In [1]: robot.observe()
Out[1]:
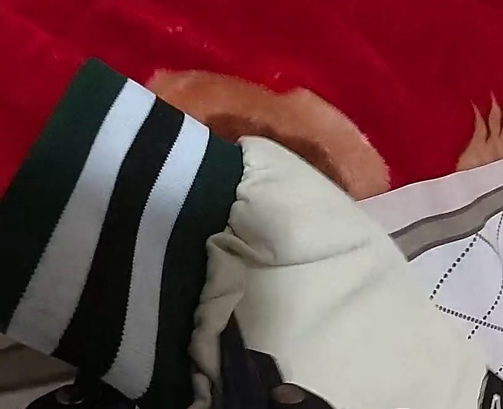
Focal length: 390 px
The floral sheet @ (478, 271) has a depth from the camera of 19.8 cm.
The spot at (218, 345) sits 9.7 cm from the camera.
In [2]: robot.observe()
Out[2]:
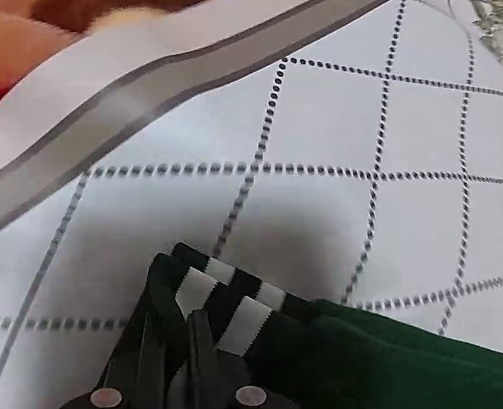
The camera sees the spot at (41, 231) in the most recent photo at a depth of 11.1 cm.
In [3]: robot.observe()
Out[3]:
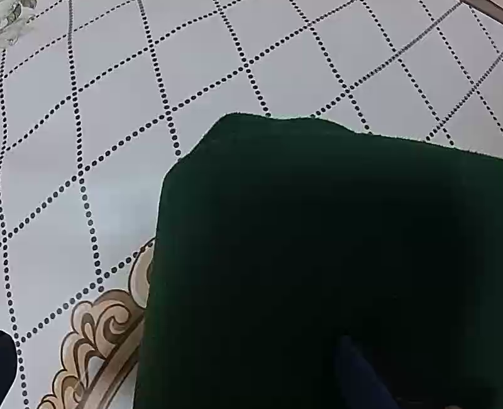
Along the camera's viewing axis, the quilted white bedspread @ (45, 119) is 19.6 cm out.
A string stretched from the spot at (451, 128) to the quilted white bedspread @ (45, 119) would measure 23.8 cm.
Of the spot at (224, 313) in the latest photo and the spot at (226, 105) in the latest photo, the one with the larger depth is the spot at (226, 105) in the latest photo.
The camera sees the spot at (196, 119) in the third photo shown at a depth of 19.9 cm.
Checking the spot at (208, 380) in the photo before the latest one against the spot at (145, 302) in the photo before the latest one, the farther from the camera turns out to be the spot at (145, 302) in the photo before the latest one.
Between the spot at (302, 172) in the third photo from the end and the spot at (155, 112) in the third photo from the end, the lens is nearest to the spot at (155, 112) in the third photo from the end.
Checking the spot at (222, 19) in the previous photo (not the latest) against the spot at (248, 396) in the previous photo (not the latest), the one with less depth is the spot at (248, 396) in the previous photo (not the latest).
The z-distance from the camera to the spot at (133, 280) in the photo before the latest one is 11.4 cm.
